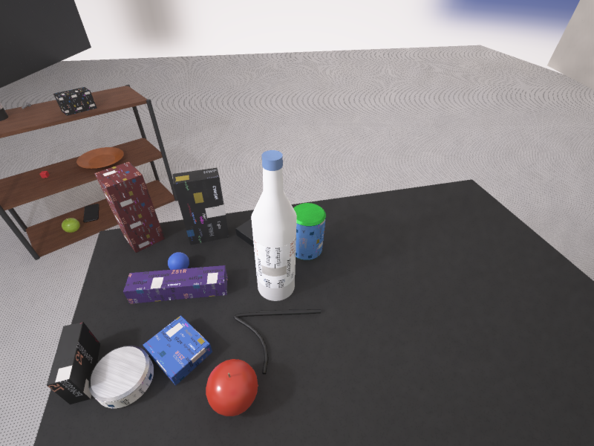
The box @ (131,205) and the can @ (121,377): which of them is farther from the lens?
the box
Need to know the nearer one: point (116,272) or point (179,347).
point (179,347)
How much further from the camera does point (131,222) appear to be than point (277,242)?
14.7 cm
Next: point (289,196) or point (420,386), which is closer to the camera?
point (420,386)
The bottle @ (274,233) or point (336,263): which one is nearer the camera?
the bottle @ (274,233)
